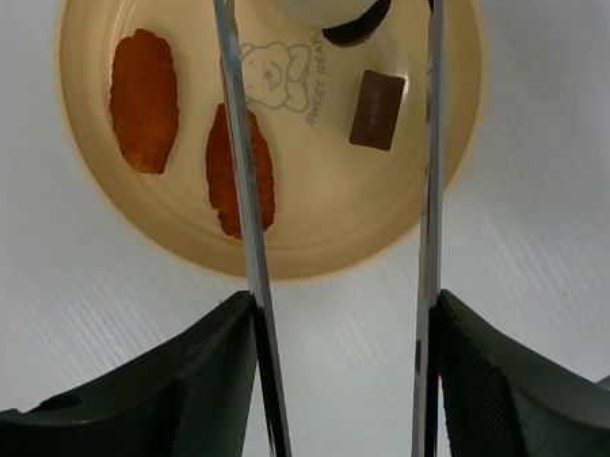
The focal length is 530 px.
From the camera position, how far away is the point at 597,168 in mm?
276

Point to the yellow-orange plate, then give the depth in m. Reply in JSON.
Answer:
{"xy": [88, 72], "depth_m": 0.257}

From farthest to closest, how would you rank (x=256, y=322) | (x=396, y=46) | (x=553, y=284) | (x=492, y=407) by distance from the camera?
(x=553, y=284) > (x=396, y=46) > (x=256, y=322) > (x=492, y=407)

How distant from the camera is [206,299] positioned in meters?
0.286

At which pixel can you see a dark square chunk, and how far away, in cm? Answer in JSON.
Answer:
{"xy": [377, 109], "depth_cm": 25.4}

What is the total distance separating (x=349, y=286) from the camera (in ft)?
0.936

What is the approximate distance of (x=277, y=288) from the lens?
0.285m

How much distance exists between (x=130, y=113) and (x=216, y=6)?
0.220ft

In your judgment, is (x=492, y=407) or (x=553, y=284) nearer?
(x=492, y=407)

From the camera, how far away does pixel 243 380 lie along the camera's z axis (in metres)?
0.129

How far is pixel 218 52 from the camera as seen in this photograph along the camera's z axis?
0.266 meters

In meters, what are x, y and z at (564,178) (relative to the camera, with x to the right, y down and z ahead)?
(0.140, -0.027, 0.277)

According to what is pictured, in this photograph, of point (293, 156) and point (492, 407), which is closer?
point (492, 407)

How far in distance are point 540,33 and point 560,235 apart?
10.7 cm

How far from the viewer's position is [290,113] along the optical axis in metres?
0.270

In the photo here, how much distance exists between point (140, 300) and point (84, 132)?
0.297ft

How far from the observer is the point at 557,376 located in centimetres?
8.5

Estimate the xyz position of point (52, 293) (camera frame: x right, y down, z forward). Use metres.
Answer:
(-0.133, 0.034, 0.287)

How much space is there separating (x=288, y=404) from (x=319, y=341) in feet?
0.133
